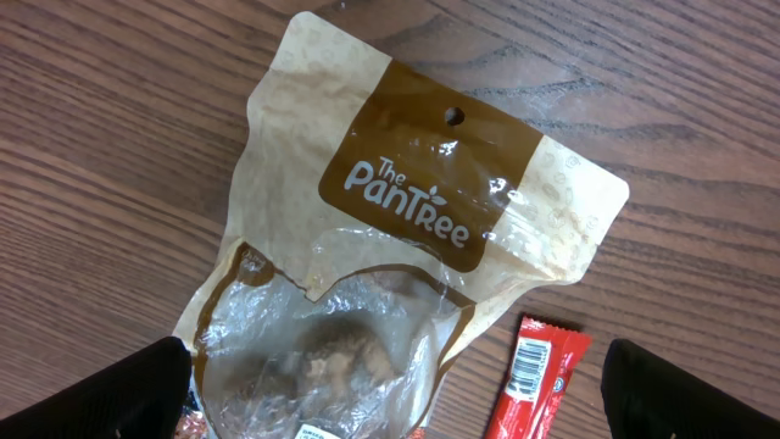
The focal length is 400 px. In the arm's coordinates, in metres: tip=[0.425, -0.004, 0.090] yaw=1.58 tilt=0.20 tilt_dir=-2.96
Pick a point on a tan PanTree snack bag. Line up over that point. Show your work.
Tan PanTree snack bag: at (416, 209)
Going straight down, the gripper lands at: (394, 262)
Offset right in the image ≈ 0.008 m
Offset up in the image ≈ 0.022 m
Image right, in the arm's axes = (cos(yaw), sin(yaw)) = (cos(1.58), sin(1.58)) = (-0.009, 1.000)
Image up, in the arm's axes = (-sin(yaw), cos(yaw)) = (-1.000, -0.009)
Move = offset right × image right + offset up × image up = 0.008 × (-0.009, 1.000) + 0.022 × (-1.000, -0.009) = (-0.022, 0.008) m
Target = tip + move = (0.425, -0.004) + (-0.022, 0.008) = (0.403, 0.004) m
Length of the move = √((-0.022)² + 0.008²) = 0.023 m
Lined up before moving (within 0.02 m)? 0.023 ≥ 0.02, so no
